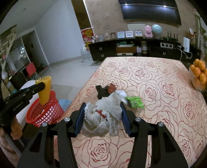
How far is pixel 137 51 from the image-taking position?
1312 millimetres

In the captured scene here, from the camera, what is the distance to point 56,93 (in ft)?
3.860

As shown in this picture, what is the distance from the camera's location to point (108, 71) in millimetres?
462

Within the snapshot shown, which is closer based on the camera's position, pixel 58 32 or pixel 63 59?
pixel 58 32

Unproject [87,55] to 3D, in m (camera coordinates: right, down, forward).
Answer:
(-0.383, -0.721, 1.834)

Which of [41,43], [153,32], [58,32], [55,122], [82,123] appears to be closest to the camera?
[82,123]

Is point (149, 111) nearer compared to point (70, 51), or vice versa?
point (149, 111)

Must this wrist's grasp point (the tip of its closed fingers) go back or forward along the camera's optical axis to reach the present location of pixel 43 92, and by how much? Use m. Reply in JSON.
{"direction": "forward", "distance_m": 0.029}

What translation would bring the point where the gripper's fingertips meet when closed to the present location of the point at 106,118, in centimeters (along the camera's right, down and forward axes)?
(0.4, 0.6, -3.2)

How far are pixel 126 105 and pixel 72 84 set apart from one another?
113.4 centimetres

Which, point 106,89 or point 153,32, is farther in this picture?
point 153,32

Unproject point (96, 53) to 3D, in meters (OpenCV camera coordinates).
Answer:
(-0.130, -0.606, 1.453)

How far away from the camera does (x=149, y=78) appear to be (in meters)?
0.337

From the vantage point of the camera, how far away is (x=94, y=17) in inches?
51.27

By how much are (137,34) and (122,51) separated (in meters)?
0.411

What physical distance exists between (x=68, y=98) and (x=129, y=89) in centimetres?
89.6

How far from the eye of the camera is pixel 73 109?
0.987 feet

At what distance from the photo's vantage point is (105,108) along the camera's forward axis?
0.104m

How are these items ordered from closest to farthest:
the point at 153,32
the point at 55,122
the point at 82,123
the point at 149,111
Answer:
1. the point at 82,123
2. the point at 149,111
3. the point at 55,122
4. the point at 153,32

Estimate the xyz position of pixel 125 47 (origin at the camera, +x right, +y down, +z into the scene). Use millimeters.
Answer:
(387, -643, 1234)

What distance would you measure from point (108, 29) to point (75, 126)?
6.066 ft

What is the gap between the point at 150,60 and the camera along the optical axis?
0.470 m

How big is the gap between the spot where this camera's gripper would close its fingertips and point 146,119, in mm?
164

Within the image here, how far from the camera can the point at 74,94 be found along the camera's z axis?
103.3 cm

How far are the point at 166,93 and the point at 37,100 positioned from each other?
2.038 ft

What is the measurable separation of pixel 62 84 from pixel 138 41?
1.585 metres

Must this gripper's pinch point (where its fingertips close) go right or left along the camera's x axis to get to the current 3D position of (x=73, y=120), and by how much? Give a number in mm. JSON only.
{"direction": "left", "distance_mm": 32}
